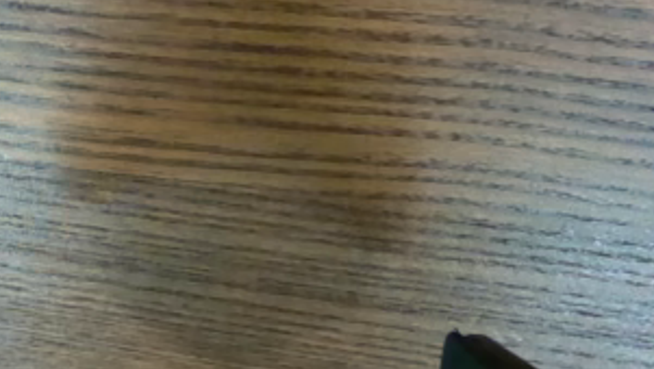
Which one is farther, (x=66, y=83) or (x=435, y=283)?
(x=435, y=283)

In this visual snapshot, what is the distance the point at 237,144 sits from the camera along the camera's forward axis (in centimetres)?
10.3

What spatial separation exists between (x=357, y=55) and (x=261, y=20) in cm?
1.4

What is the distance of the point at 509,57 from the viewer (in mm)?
98

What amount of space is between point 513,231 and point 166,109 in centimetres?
5.5

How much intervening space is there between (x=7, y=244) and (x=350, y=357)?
61mm

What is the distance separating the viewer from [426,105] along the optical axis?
101 mm

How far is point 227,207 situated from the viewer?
0.109 metres

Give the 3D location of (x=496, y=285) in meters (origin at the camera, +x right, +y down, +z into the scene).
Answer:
(0.026, 0.015, 0.118)

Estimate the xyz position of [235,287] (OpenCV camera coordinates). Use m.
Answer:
(-0.015, 0.017, 0.118)

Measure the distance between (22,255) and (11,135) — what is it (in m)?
0.023

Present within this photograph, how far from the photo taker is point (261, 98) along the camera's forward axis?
99 mm

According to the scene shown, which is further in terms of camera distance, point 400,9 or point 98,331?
point 98,331

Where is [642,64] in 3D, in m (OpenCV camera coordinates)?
(0.040, -0.016, 0.099)

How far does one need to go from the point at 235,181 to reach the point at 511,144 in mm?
40

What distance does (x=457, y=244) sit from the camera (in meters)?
0.114

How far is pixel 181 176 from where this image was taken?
0.348ft

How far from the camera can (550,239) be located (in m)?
0.114

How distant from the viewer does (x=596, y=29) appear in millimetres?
96
